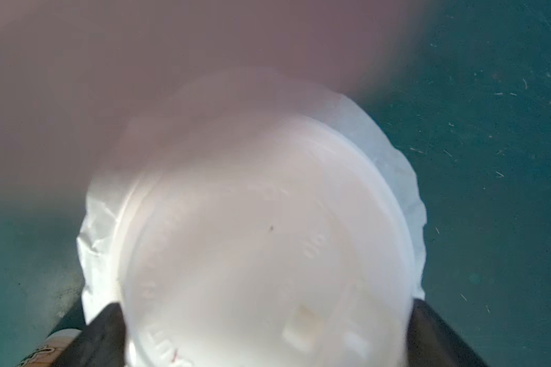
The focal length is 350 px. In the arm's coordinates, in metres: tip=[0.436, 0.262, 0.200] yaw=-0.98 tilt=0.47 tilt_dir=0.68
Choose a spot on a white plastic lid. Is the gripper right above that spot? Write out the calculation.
White plastic lid: pixel (261, 236)
Where the gripper would land: (257, 333)
Offset right in the picture ≈ 0.001 m
Offset up in the picture ≈ 0.026 m
Picture right, in the arm's axes = (cos(yaw), sin(yaw)) = (cos(-0.98), sin(-0.98)) = (0.557, -0.830)
Picture up, in the arm's axes = (-sin(yaw), cos(yaw)) = (0.830, 0.557)
Move = offset right × picture right + offset up × picture up = 0.001 × (0.557, -0.830) + 0.026 × (0.830, 0.557) = (0.022, 0.014) m
Goal = tip + move = (0.436, 0.262) + (0.022, 0.014) = (0.458, 0.276) m
Distance to move = √(0.022² + 0.014²) = 0.026 m
Lined up (within 0.02 m)? 0.026 ≥ 0.02, so no
